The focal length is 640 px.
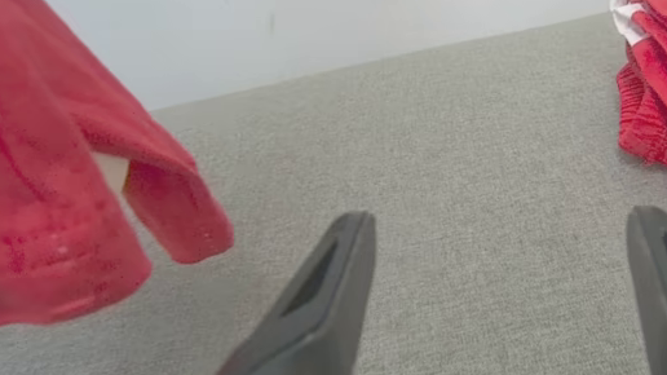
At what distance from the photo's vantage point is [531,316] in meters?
0.208

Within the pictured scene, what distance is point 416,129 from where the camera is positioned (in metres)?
0.340

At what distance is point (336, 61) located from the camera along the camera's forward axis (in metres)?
0.663

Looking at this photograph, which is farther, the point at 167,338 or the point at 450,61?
the point at 450,61

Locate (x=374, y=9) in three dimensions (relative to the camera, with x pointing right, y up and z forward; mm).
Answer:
(40, 173, 632)

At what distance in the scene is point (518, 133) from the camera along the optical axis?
0.303 meters

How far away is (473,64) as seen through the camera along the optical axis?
0.404 metres

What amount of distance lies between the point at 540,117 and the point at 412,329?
0.477ft

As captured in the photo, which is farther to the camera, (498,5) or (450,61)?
(498,5)

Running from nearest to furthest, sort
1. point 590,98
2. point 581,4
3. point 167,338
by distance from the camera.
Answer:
1. point 167,338
2. point 590,98
3. point 581,4

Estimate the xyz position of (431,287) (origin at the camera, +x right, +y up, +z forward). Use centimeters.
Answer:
(3.5, -3.7, 23.5)

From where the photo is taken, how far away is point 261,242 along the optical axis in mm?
294

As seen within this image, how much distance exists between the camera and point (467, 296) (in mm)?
225

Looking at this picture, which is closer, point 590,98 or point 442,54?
point 590,98

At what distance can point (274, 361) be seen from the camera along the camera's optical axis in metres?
0.084

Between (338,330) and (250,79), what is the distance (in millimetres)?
612

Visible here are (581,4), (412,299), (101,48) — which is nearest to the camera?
(412,299)

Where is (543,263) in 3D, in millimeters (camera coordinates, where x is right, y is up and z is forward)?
(77, -28, 225)

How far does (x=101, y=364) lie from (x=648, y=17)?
259 mm

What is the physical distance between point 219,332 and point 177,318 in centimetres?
2.3

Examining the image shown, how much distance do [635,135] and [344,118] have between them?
0.596 ft

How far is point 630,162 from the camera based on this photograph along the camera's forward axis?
10.08 inches

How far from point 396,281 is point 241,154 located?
0.158 metres
